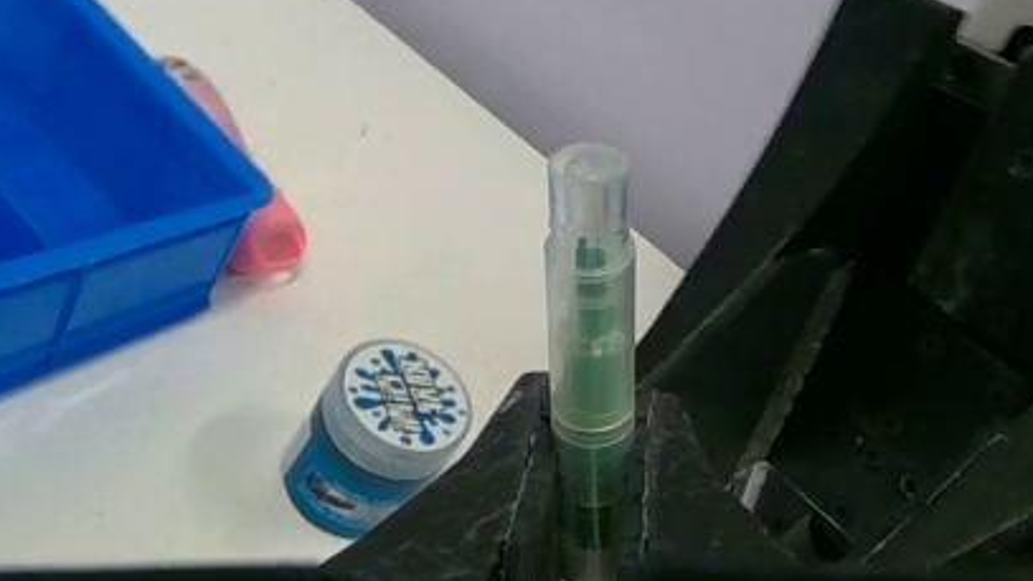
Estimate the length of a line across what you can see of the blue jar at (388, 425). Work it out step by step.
Real span ≈ 9.1 cm
Edges: (327, 529), (432, 352)
Span in the image = √((432 - 327)² + (529 - 352)²) = 206 px
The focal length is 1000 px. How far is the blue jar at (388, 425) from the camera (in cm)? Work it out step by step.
Depth = focal length × real span / span in the image = 1000 × 9.1 / 206 = 44.2 cm
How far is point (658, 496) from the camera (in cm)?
9.9
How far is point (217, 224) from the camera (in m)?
0.426
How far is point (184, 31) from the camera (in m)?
0.628
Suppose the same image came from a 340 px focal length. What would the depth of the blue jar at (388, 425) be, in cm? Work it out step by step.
Depth = focal length × real span / span in the image = 340 × 9.1 / 206 = 15.0 cm
